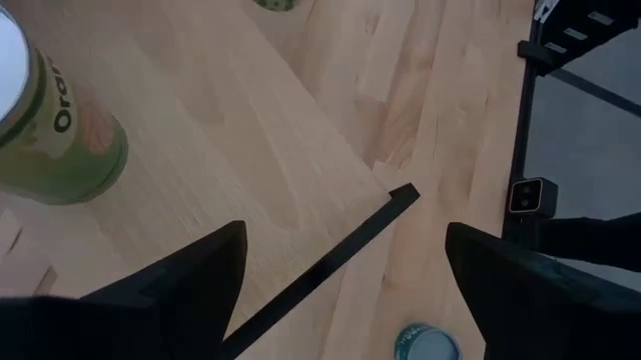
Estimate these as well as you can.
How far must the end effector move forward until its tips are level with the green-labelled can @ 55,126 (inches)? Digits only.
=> 1.4
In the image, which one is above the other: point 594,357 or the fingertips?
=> the fingertips
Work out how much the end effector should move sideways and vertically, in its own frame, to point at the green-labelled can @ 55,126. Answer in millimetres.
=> 120 left, 32 up
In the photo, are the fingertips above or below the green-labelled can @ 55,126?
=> below
